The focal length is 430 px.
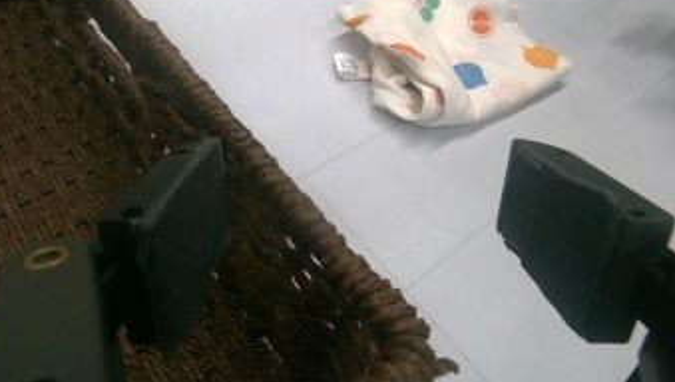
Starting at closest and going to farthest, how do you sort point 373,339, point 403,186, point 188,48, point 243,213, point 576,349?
point 373,339 < point 243,213 < point 576,349 < point 403,186 < point 188,48

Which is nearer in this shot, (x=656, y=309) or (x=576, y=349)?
(x=656, y=309)

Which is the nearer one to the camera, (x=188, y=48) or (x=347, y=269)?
(x=347, y=269)

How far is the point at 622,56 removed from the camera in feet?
1.290

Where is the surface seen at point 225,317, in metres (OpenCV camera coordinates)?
(-0.054, 0.062, 0.207)

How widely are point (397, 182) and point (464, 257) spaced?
0.204 ft

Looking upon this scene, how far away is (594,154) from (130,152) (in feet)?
1.031

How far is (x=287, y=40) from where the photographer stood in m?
0.337

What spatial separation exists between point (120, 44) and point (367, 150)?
15.8cm

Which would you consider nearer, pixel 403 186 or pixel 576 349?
pixel 576 349

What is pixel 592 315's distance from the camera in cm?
8.3

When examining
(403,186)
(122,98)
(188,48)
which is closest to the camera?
(122,98)

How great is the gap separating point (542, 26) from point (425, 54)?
17.2cm

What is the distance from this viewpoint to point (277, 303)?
0.156 metres

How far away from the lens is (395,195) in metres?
0.268

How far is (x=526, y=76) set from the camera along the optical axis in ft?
1.088

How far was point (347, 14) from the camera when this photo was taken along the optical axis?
0.327m

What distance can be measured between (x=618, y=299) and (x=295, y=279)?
85 millimetres

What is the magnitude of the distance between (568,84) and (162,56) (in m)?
0.329

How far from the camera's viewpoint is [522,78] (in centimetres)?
32.9

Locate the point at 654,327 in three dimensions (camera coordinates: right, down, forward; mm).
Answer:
(56, 24, 75)

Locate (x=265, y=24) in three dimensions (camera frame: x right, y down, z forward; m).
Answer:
(-0.057, -0.131, 0.345)

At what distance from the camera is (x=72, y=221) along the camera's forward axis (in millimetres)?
223
